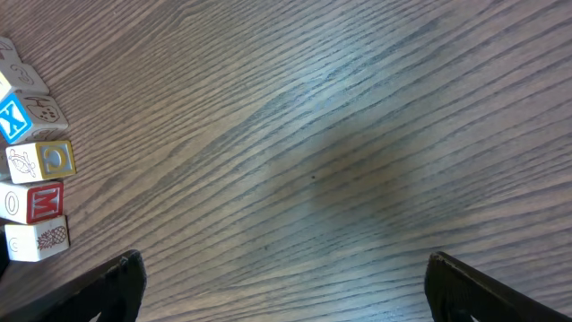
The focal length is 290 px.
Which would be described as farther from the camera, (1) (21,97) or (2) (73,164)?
(2) (73,164)

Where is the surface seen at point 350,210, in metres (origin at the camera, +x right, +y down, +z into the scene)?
(0.045, 0.035, 0.204)

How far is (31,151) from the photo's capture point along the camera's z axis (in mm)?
220

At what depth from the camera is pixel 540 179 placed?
0.178 meters

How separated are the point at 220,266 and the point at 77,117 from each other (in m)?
0.175

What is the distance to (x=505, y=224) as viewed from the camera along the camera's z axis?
18.5 cm

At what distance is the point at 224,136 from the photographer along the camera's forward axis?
218 millimetres

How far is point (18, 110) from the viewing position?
217 mm

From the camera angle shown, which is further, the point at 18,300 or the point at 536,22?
the point at 18,300

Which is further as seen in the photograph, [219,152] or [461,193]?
[219,152]

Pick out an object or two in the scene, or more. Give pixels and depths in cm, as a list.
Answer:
- pale cube [39, 238]: 23.5 cm
- yellow-ringed cube [51, 161]: 22.9 cm

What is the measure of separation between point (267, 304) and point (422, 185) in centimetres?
14.6

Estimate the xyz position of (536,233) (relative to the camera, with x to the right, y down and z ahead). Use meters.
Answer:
(0.157, 0.045, 0.182)

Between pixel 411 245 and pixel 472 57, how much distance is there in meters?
0.126

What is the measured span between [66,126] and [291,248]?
0.702ft

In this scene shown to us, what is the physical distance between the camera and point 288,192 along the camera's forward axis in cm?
21.2

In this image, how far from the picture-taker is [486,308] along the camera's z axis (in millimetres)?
68

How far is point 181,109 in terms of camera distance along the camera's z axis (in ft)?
0.730
